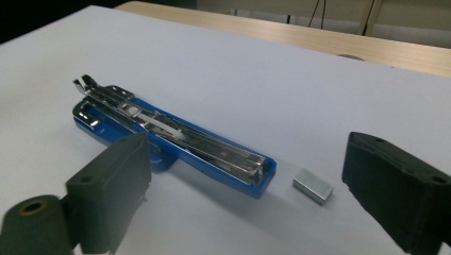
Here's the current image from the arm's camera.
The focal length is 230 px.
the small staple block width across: 0.014 m
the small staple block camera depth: 0.156 m
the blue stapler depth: 0.164 m
